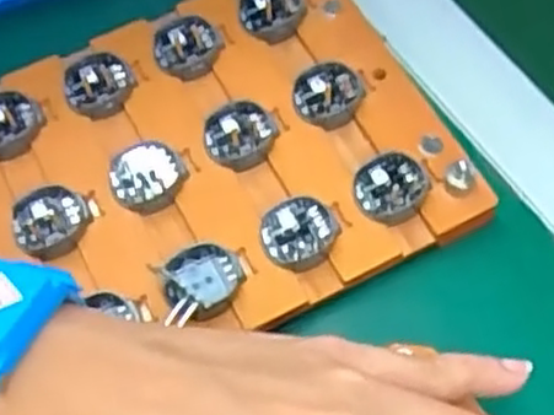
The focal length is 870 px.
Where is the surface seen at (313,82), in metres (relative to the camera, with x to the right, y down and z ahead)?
(0.015, -0.050, 0.353)

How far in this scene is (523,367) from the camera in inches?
11.10

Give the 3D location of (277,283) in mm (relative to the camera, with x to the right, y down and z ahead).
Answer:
(0, 28, 318)

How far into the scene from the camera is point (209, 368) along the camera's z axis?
0.241 meters

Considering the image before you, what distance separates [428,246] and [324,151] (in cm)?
5.6

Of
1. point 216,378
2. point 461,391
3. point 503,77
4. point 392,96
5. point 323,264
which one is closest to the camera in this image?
point 216,378

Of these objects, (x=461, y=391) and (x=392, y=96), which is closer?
(x=461, y=391)

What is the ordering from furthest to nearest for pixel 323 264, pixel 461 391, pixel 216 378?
pixel 323 264
pixel 461 391
pixel 216 378

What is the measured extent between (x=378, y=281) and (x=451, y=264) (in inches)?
1.21

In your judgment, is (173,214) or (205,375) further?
(173,214)

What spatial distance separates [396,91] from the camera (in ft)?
1.163

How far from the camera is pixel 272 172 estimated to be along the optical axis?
342 mm

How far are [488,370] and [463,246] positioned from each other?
0.070 meters

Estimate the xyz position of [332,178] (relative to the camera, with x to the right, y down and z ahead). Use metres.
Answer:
(0.021, -0.011, 0.336)

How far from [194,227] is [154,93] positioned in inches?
2.58

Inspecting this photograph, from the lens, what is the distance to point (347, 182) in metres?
0.334

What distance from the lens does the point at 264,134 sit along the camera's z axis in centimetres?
34.6

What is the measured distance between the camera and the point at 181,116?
0.354 meters

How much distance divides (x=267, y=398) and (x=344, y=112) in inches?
5.92

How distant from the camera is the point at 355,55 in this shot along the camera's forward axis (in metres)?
0.362

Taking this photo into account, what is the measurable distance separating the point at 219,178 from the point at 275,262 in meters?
0.043

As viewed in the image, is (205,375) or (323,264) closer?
(205,375)

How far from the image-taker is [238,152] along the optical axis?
34.1 cm
